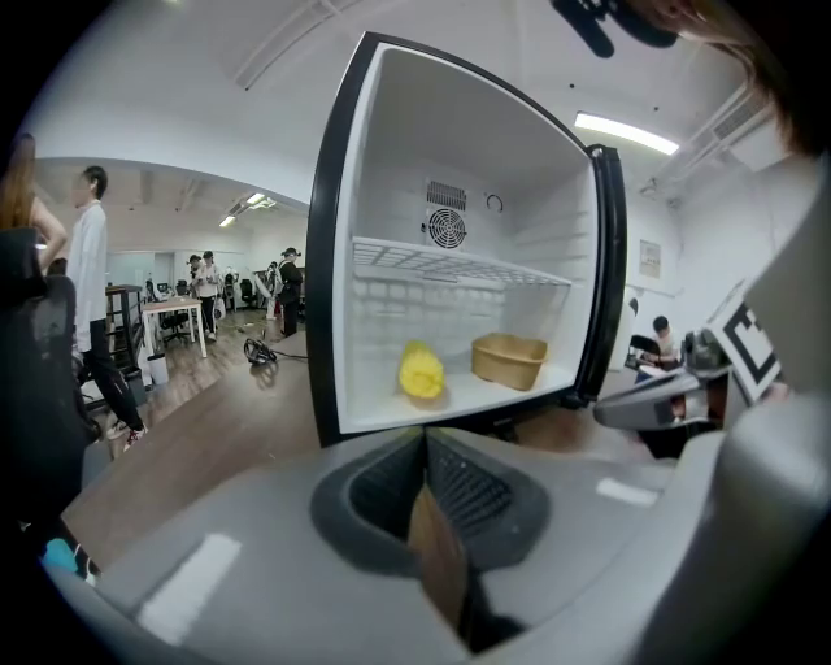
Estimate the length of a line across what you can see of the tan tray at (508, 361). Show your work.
Real size ≈ 9.9 cm
Opposite edges: (471, 353), (540, 367)
Size in the image = √((540 - 471)² + (367 - 353)²) = 70 px
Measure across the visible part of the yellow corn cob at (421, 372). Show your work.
Real size ≈ 4.6 cm
Opposite edges: (399, 372), (443, 372)
Size in the image = 443 - 399 = 44 px
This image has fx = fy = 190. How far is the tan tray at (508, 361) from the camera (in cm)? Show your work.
Depth = focal length · real size / size in the image = 190 · 9.9 / 70 = 26.9 cm
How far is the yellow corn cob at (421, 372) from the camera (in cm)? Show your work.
Depth = focal length · real size / size in the image = 190 · 4.6 / 44 = 19.9 cm
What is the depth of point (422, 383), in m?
0.193
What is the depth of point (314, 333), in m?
0.141
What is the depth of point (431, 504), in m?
0.146
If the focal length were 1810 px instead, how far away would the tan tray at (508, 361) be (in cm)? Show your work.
Depth = focal length · real size / size in the image = 1810 · 9.9 / 70 = 256.0 cm
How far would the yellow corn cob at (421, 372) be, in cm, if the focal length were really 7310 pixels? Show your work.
Depth = focal length · real size / size in the image = 7310 · 4.6 / 44 = 764.2 cm
